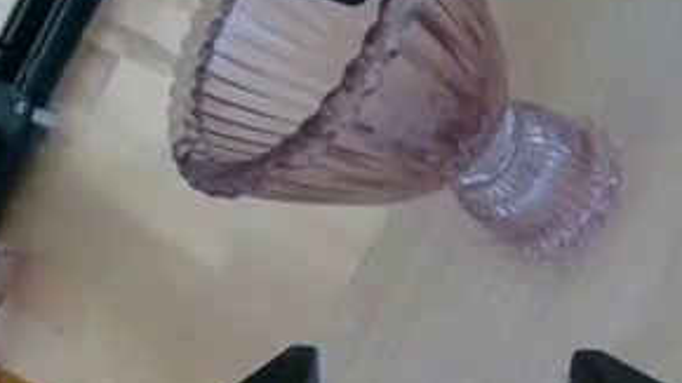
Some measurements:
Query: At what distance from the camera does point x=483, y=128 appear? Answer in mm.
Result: 152
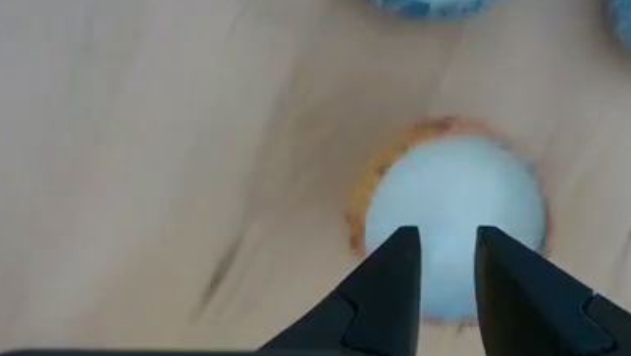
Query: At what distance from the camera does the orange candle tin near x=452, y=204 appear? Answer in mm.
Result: 141
